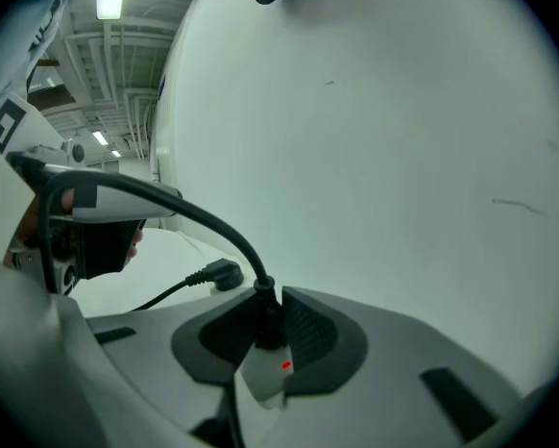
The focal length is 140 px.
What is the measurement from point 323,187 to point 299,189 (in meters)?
0.03

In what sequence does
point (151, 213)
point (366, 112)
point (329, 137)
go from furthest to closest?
point (329, 137) > point (366, 112) > point (151, 213)

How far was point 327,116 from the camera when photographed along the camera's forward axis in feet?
0.45

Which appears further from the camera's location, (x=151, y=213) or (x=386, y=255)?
(x=386, y=255)

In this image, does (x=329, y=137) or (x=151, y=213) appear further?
(x=329, y=137)

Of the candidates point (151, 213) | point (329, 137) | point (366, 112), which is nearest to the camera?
point (151, 213)

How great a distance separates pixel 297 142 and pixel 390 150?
0.357 feet

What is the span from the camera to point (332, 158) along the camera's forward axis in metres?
0.15

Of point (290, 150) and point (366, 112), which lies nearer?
point (366, 112)

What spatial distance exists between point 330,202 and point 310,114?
0.11 meters

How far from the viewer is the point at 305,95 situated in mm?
141

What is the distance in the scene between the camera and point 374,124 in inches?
4.33

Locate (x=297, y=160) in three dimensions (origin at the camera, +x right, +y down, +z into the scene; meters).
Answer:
(0.024, -0.083, 0.178)

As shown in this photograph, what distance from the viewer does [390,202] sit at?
123 mm

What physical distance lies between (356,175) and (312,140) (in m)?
0.07

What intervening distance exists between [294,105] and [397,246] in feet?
0.68

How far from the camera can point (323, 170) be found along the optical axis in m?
0.16

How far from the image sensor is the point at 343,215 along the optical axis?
0.16 metres

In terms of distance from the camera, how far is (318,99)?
0.441ft

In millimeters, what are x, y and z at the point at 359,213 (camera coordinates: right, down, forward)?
(86, -10, 146)

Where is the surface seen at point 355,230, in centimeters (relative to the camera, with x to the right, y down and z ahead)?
(8.6, 0.8, 15.3)

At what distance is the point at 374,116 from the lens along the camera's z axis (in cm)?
10.7

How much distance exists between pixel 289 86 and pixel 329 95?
0.211 feet
